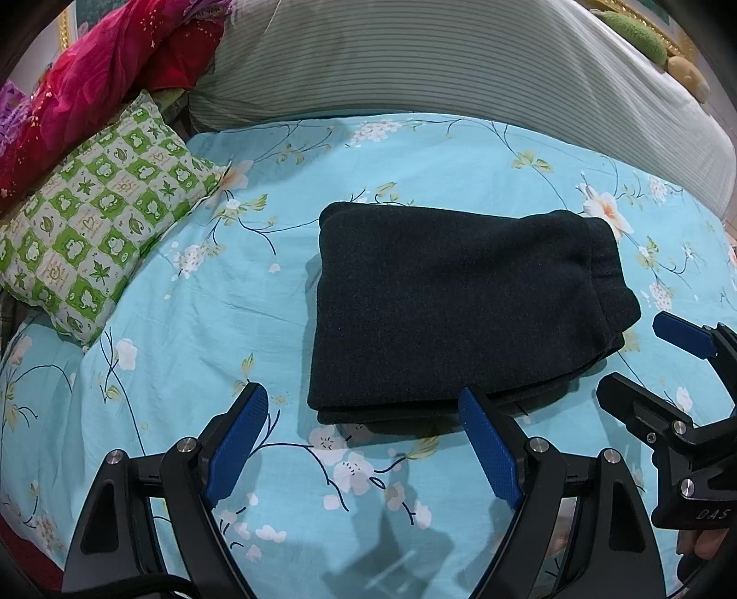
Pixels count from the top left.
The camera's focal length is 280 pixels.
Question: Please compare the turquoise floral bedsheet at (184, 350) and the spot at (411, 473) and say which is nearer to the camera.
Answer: Pretty sure it's the spot at (411, 473).

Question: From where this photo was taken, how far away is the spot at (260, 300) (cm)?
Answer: 24.3 cm.

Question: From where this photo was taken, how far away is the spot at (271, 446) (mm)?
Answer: Close to 171 mm.

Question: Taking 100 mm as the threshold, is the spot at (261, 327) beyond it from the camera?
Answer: Yes

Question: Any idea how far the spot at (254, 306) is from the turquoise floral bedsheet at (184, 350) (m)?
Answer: That's roughly 0.077 m.

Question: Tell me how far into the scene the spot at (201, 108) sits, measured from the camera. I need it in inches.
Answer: Close to 16.0 in.

